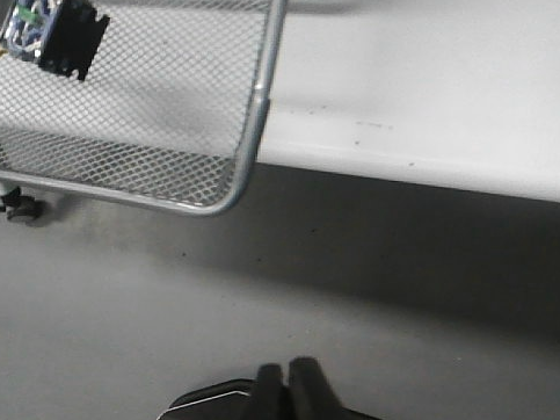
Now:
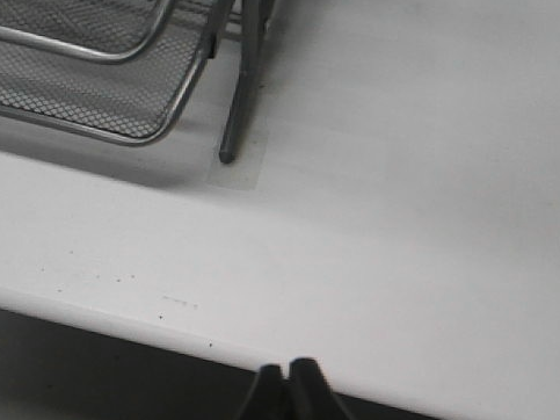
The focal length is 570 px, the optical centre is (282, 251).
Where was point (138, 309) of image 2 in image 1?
[333, 138]
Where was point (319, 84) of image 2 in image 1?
out of view
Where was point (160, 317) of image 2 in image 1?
[356, 143]
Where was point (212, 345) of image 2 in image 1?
[413, 164]
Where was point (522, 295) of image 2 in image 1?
out of view
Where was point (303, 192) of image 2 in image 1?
out of view
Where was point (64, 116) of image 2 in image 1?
out of view
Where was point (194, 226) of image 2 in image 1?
[381, 44]
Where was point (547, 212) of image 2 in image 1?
out of view
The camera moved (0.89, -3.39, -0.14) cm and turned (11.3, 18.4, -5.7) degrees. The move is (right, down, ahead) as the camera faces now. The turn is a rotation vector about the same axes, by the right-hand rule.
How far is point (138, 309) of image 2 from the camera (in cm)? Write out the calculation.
Same point in image 1: (333, 138)
Lens distortion: small
Without the rotation = (333, 138) rotated by (-11.3, -18.4, 5.7) degrees = (153, 248)
Disparity in y = 248 - 309 = -61 px
Pixels from centre = 248 - 251 = -3 px
Depth = (focal length * move down - pixels from centre * move ahead) / disparity = (570 * (-3.39) - (-3) * (-0.14)) / (-61) = (-1932.3 - 0.42) / (-61) = -1932.72 / (-61) = 31.7 cm
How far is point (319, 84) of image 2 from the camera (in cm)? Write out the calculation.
Same point in image 1: out of view, so can't triangulate
Depth by eye ≈ 37.0 cm
